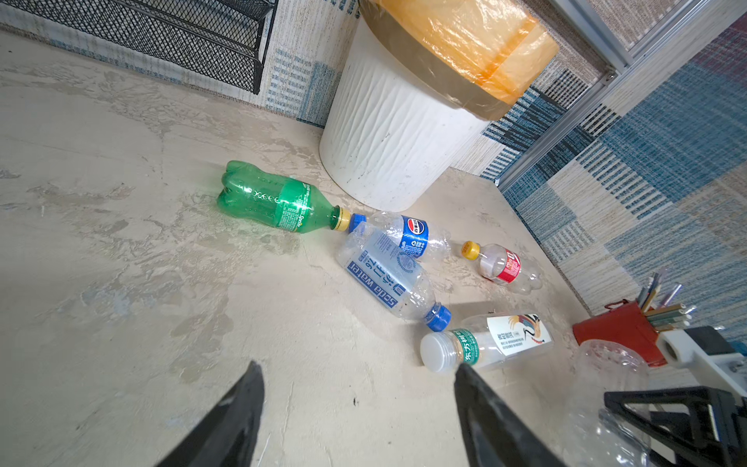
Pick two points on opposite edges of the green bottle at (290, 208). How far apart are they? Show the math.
True size ≈ 5.8 cm
Edges: (285, 230), (298, 181)
Apparent size = √((298 − 285)² + (230 − 181)²) = 51 px
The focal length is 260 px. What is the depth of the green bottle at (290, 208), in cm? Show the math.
Depth = focal length × true size / apparent size = 260 × 5.8 / 51 = 29.6 cm
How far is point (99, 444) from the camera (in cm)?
17.3
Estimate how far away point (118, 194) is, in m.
0.28
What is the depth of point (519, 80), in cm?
31.6
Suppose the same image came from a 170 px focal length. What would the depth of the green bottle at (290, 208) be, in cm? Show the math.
Depth = focal length × true size / apparent size = 170 × 5.8 / 51 = 19.3 cm
